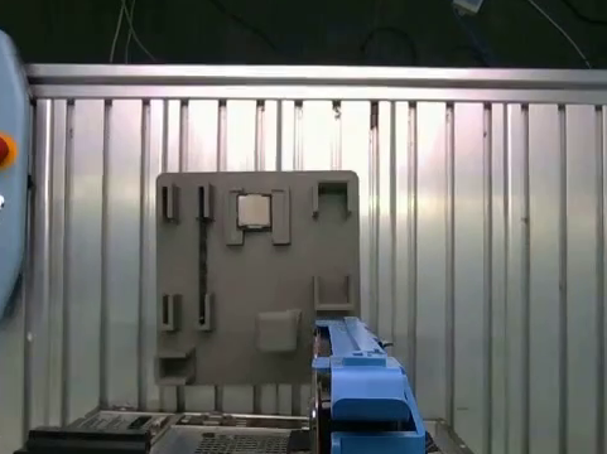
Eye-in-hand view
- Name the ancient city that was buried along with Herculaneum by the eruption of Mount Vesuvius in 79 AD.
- Pompeii was buried along with Herculaneum by the eruption of Mount Vesuvius.
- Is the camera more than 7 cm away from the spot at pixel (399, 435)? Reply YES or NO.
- YES
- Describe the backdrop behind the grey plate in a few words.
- A ribbed, silvery metal wall
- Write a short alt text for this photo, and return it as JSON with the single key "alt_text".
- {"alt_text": "A grey plate with raised holders and a small square metallic piece stands in front of a ribbed metal wall, with a blue gripper part in the foreground."}
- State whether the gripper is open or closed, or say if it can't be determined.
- Can't tell from this view
